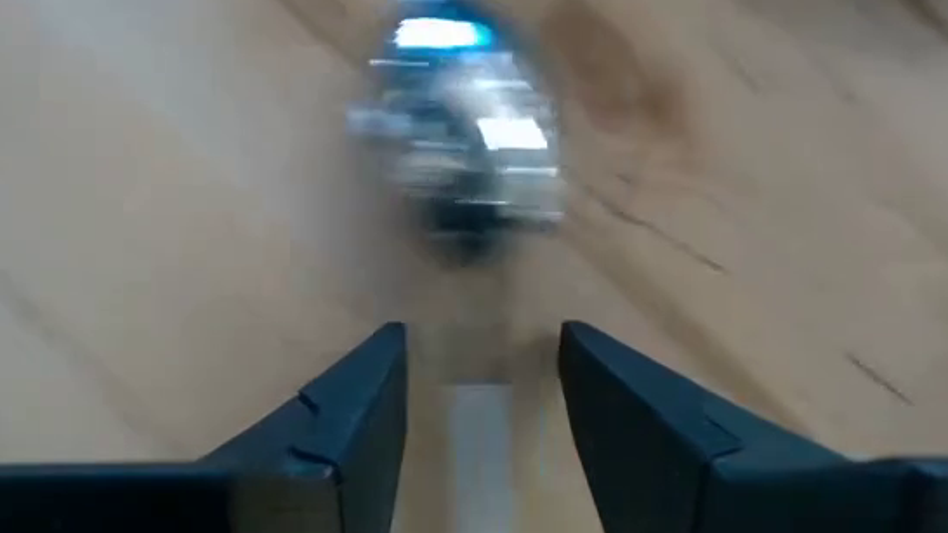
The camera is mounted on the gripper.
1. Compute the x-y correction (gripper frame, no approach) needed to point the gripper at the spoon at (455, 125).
left by 7 millimeters, then up by 41 millimeters
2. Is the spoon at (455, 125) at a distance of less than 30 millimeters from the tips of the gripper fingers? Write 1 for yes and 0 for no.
0
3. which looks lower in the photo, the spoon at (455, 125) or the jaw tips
the jaw tips
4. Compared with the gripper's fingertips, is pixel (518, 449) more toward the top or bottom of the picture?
bottom
